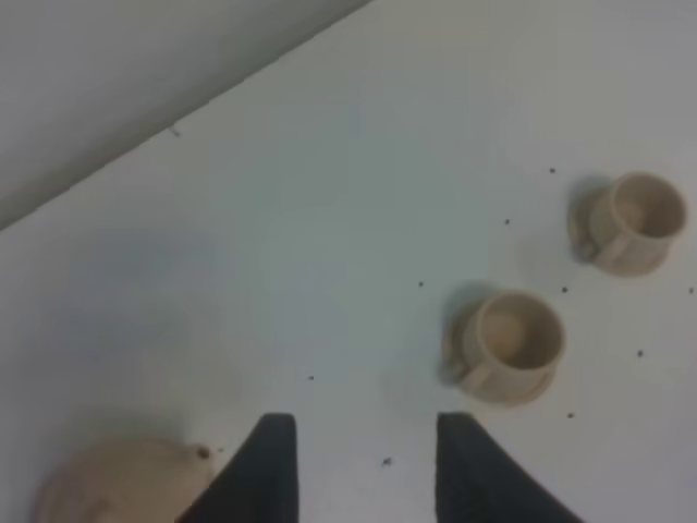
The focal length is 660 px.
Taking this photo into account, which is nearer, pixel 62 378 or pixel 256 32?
pixel 62 378

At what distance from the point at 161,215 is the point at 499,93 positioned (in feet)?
0.90

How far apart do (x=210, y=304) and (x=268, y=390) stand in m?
0.07

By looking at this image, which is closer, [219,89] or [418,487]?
[418,487]

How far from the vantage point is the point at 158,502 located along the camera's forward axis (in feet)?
1.19

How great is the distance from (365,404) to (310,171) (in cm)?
16.9

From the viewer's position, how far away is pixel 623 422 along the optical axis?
0.43m

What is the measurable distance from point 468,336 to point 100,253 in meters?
0.25

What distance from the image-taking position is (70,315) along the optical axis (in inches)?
16.54

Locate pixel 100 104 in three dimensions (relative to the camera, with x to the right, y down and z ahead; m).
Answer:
(-0.174, -0.109, 0.471)

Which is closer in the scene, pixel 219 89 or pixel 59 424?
pixel 59 424

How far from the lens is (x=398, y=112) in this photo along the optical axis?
503 millimetres

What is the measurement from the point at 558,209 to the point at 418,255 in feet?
0.37

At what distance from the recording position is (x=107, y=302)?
425mm

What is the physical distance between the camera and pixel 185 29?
1.564ft

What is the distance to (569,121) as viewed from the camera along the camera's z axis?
0.52 m

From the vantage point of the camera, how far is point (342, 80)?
0.51 m

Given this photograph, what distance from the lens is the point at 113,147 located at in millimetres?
512

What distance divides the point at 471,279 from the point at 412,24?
222mm

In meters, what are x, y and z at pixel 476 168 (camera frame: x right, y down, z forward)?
(0.096, -0.067, 0.491)

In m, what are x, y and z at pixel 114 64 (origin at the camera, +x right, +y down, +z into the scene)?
(-0.158, -0.132, 0.454)
